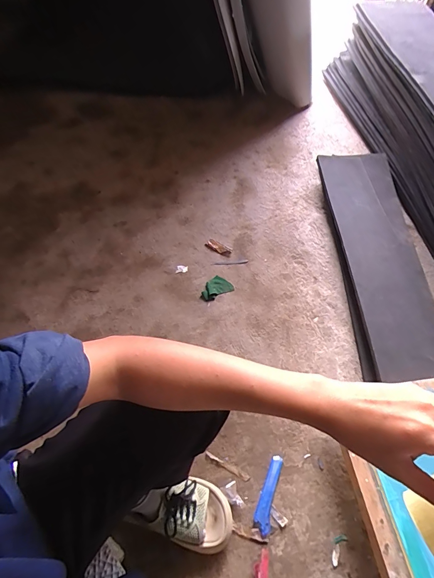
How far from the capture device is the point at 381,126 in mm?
1223

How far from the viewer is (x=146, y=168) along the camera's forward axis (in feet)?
4.189

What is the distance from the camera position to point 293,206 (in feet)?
3.575

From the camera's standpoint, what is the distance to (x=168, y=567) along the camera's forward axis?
0.568 m

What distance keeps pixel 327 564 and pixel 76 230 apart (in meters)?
1.035

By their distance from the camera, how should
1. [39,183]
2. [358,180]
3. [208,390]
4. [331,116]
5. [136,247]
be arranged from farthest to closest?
[331,116], [39,183], [358,180], [136,247], [208,390]

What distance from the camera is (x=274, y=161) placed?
124.8cm

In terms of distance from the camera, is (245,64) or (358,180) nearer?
(358,180)

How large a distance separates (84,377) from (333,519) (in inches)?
23.89

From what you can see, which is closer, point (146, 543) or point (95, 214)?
point (146, 543)

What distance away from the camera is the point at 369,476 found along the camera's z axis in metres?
0.570

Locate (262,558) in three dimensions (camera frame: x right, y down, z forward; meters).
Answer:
(0.080, 0.477, 0.568)

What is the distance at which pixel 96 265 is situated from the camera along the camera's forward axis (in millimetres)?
970

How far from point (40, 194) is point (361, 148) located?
1198 millimetres

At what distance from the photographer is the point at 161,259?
974 millimetres

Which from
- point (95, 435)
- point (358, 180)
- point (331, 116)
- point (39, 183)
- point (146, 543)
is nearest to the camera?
point (95, 435)

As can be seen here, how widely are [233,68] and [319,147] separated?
22.94 inches

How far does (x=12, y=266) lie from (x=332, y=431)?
99.4 centimetres

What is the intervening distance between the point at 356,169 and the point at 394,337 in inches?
25.29

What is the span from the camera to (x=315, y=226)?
103.7 centimetres

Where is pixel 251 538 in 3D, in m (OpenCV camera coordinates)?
(0.064, 0.460, 0.592)

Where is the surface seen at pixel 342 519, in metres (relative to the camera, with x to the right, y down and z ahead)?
(0.239, 0.439, 0.612)

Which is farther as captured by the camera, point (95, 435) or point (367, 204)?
point (367, 204)
